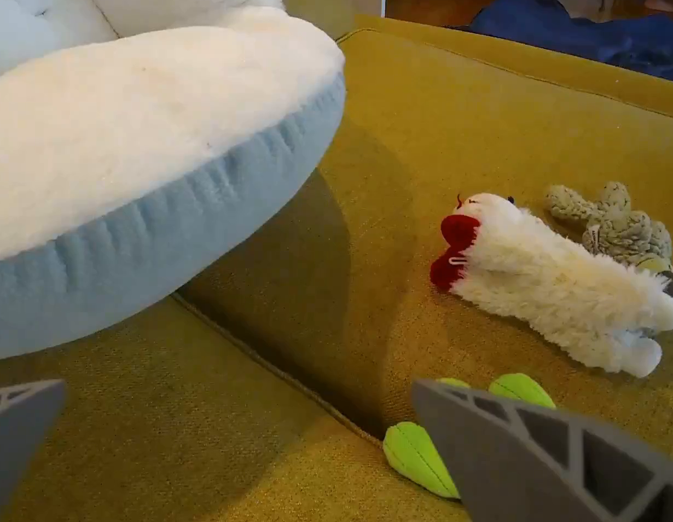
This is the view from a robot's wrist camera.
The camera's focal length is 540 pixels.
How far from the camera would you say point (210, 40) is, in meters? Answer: The camera is 0.324 meters from point (210, 40).
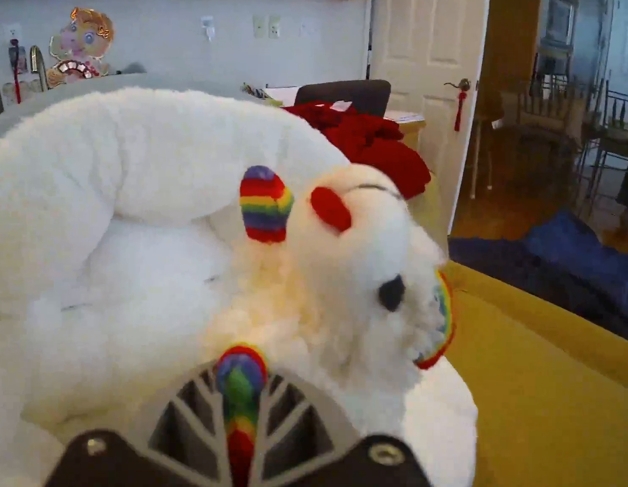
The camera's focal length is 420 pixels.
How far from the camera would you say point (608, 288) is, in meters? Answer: The camera is 2.053 meters from point (608, 288).
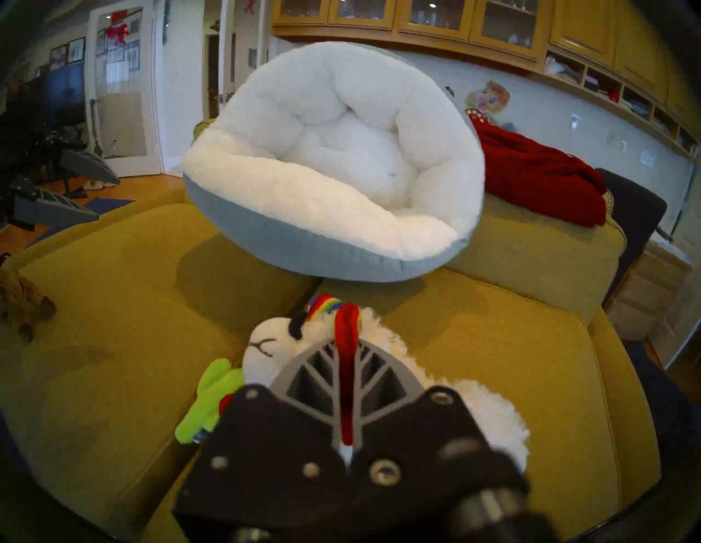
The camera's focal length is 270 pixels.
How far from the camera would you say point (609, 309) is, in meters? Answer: The camera is 1.221 meters from point (609, 309).
